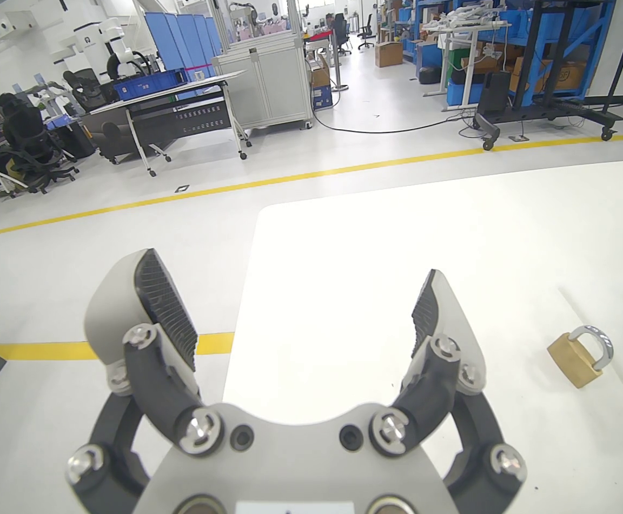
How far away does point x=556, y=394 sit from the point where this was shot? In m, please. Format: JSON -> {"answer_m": 0.236}
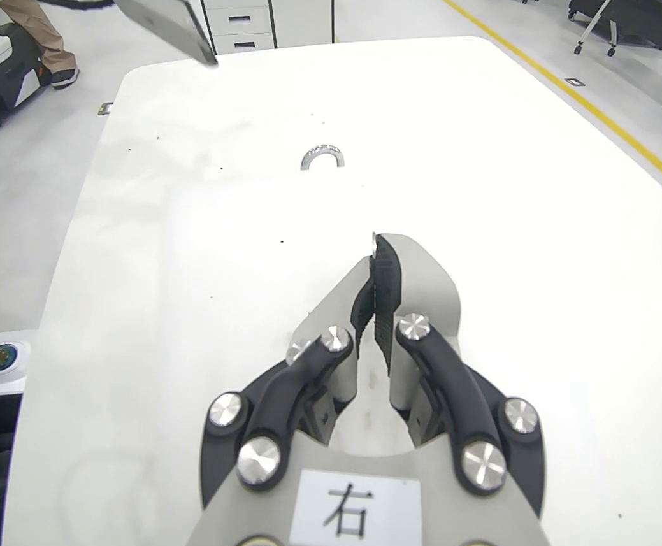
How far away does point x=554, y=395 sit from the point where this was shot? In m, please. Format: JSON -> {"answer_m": 0.182}
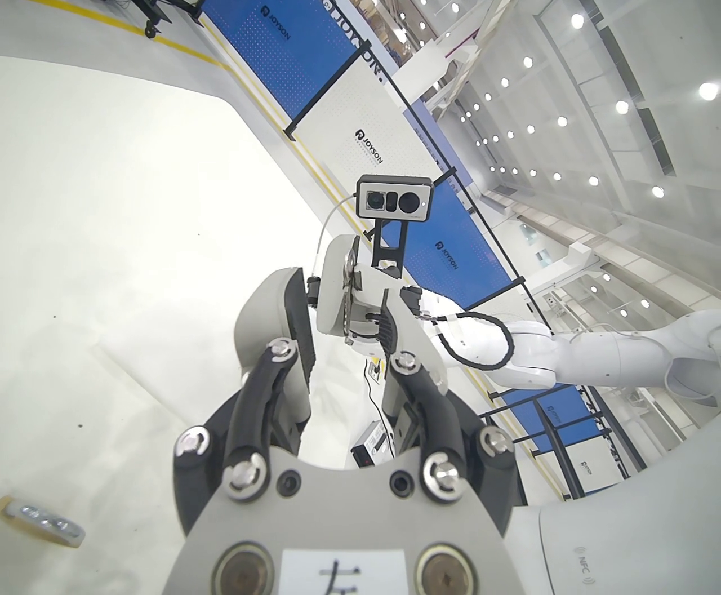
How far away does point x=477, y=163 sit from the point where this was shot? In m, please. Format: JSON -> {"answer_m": 6.785}
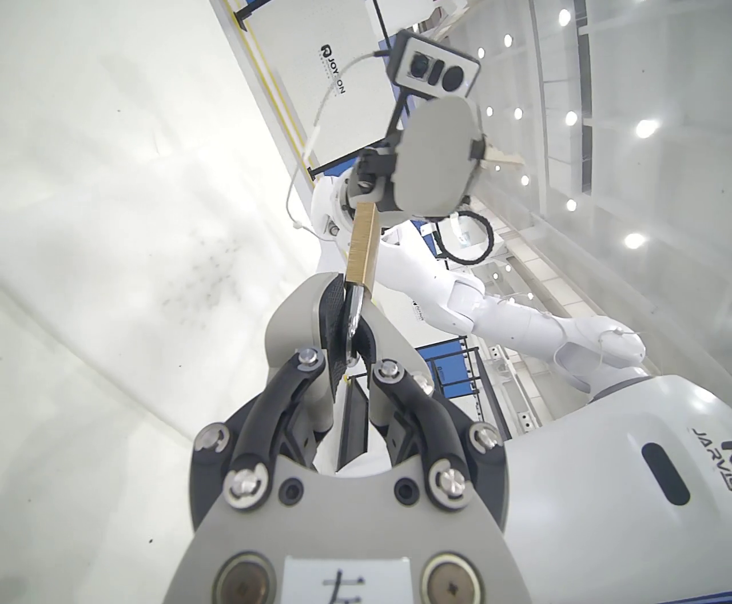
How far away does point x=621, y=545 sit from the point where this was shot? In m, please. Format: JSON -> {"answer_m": 0.260}
